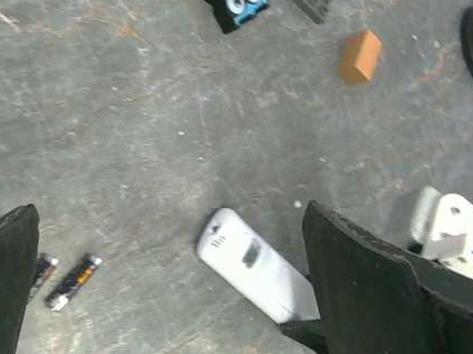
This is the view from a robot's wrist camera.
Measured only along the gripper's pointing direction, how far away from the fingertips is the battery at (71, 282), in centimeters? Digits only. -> 5.2
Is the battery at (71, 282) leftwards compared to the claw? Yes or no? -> yes
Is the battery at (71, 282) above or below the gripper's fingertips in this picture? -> below
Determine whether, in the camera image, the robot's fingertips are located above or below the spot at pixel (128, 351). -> above
